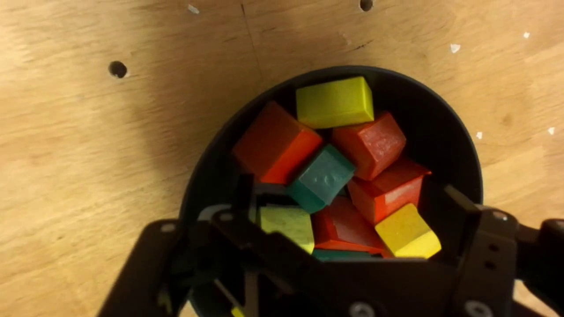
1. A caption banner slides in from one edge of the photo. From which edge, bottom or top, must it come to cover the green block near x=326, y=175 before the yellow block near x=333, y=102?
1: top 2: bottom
2
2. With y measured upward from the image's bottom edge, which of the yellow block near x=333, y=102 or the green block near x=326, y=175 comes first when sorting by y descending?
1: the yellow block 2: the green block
1
